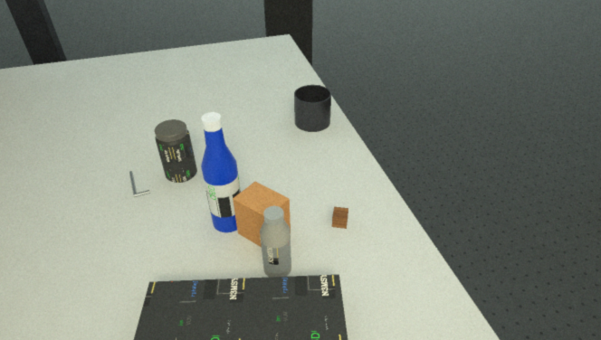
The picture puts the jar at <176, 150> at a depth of 85.8 cm.
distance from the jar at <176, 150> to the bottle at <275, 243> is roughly 32.3 cm
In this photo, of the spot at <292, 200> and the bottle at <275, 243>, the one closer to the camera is the bottle at <275, 243>.
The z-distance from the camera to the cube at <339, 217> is 79.1 cm.
